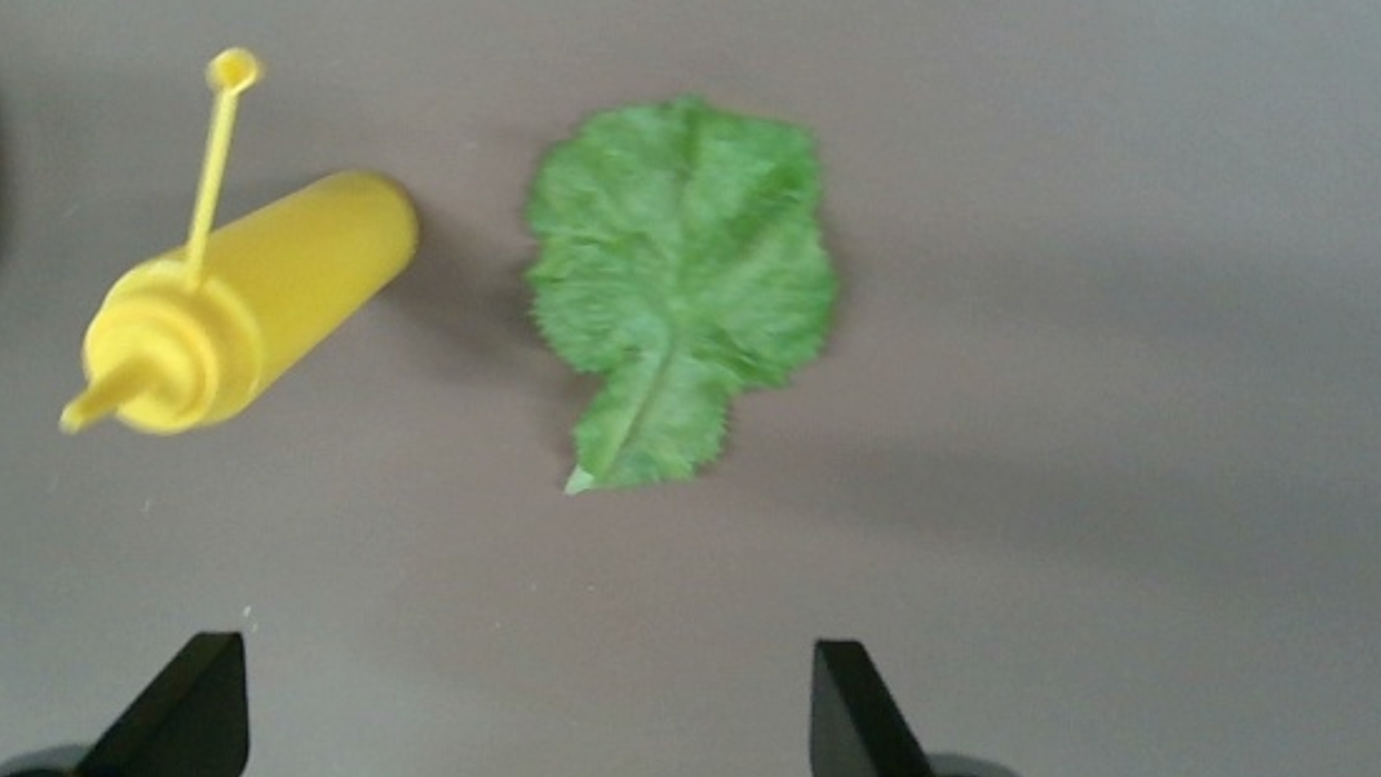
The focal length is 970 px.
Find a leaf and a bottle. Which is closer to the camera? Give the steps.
Leaf: at (682, 276), depth ~ 36.6 cm
Bottle: at (204, 324), depth ~ 24.8 cm
Comparison: 24.8 < 36.6
Closer: bottle
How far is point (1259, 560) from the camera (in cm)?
38.4
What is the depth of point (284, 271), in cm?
28.3
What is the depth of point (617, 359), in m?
0.369
